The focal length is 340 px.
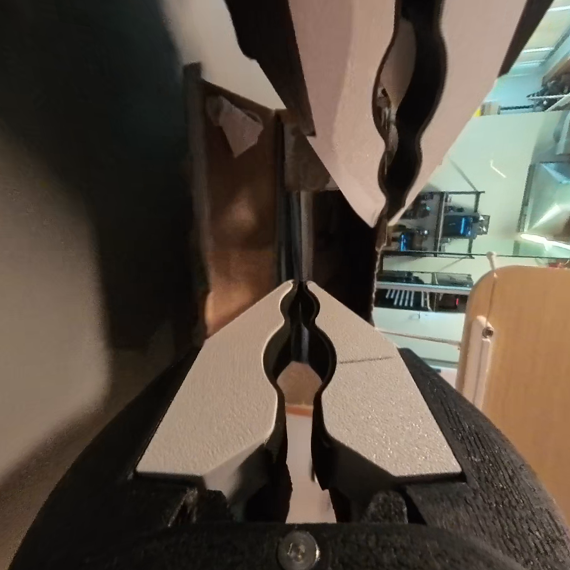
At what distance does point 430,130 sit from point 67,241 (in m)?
0.11

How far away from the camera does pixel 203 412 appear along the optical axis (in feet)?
0.25

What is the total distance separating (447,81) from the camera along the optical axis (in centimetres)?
10.3

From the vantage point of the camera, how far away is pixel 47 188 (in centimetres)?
8.9

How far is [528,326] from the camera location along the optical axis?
37.2cm

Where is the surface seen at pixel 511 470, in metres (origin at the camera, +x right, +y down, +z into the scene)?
(0.043, 0.035, 0.060)

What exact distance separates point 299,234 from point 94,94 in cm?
9.0

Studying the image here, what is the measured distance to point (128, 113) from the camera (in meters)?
0.11

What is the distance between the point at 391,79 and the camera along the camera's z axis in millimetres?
133

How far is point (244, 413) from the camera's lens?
0.247 ft

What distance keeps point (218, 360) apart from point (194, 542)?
4.7 cm

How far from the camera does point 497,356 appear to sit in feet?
1.23

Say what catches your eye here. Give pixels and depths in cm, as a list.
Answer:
- dark blurred mass [76,61]: 9.5 cm

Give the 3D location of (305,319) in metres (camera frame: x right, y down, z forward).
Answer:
(0.008, 0.014, 0.130)

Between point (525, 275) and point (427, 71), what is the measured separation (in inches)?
13.93
